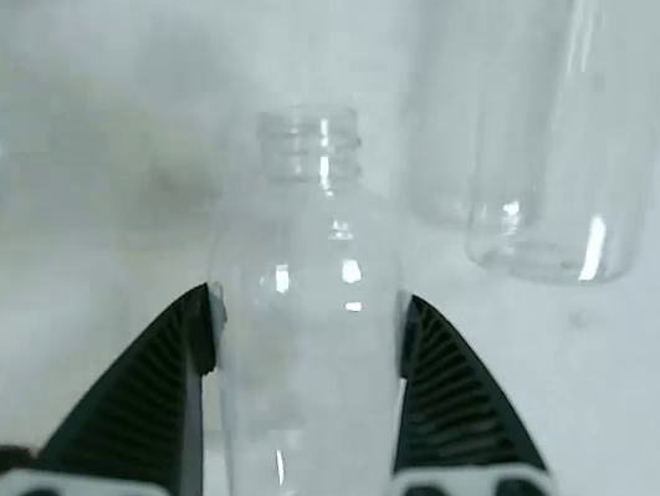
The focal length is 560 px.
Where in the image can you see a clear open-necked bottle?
(306,327)

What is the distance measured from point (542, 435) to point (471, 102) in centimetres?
11.7

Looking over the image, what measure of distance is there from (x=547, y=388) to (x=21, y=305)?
163 millimetres

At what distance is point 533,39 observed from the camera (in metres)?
0.158

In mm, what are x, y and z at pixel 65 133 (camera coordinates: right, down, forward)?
(-64, -28, 135)

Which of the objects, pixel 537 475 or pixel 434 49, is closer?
pixel 537 475

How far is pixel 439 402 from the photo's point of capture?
10.1 cm

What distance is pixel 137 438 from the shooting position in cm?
8.8

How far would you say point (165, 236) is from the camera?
14.8cm

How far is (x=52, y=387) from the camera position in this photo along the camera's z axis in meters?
0.151

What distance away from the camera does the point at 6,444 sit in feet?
0.499

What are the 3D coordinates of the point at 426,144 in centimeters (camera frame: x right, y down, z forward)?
(2.7, -2.9, 15.8)

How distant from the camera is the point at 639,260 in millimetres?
188

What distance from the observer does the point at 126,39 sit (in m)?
0.133

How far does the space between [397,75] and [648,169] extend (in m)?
0.089

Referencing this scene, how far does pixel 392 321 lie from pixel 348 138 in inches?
2.01

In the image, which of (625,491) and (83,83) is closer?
(83,83)

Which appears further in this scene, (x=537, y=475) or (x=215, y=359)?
(x=215, y=359)
